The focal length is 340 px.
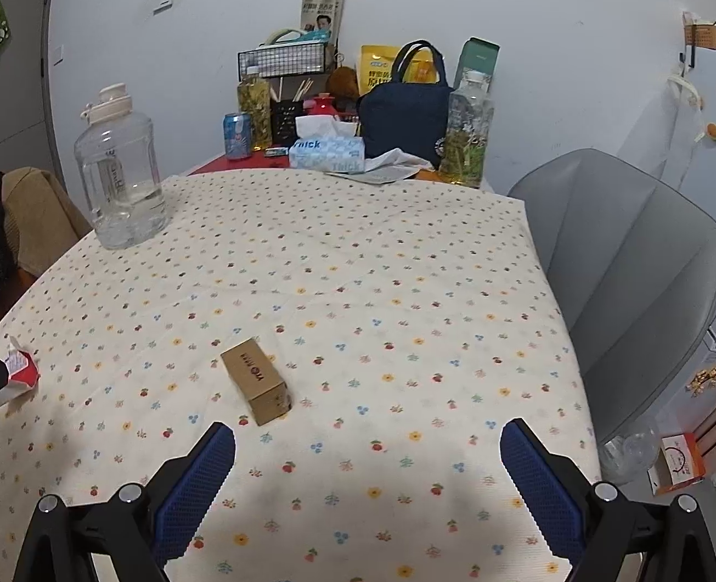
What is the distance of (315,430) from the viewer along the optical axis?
0.655 ft

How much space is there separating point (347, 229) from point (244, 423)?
0.924 ft

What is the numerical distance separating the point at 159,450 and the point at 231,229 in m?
0.307

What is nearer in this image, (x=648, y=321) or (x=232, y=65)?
(x=648, y=321)

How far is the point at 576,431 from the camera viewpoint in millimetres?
197

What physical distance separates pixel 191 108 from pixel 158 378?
1.121m

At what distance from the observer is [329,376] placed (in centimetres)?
23.6

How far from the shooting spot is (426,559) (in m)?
0.134

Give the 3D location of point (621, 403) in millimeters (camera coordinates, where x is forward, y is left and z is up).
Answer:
(391, -419, -165)

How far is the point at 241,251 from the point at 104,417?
0.779 feet

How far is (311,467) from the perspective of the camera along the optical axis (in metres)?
0.178

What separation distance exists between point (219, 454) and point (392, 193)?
500 millimetres

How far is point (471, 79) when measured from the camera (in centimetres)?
50.6

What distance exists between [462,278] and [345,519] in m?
0.266

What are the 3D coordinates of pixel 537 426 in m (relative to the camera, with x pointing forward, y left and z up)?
(0.202, -0.129, -0.094)

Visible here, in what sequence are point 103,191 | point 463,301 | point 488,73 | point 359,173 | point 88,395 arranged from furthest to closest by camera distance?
point 488,73, point 359,173, point 103,191, point 463,301, point 88,395

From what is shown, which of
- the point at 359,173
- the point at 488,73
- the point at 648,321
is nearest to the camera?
the point at 648,321

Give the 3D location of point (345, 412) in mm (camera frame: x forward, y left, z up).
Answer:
(212, 8, -80)

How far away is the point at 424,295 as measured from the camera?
1.042 ft

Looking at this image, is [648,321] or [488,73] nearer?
[648,321]

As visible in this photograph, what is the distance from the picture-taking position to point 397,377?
23.8 centimetres

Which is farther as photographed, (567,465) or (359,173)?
(359,173)

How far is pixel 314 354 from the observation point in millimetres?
253
